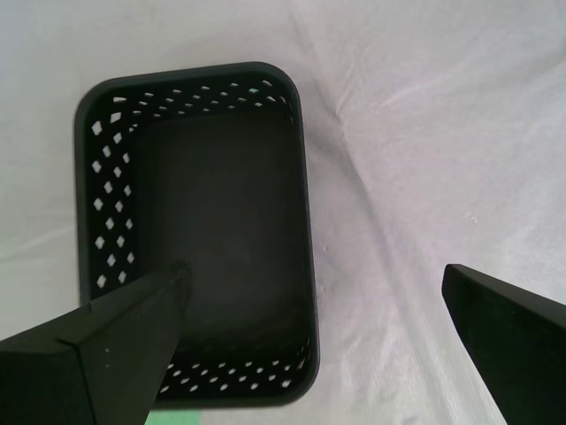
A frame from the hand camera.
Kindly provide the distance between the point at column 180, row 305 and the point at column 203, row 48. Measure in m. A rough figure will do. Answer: 0.22m
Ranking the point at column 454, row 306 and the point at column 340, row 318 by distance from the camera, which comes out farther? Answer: the point at column 340, row 318
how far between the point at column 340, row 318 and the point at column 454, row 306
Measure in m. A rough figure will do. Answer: 0.15m
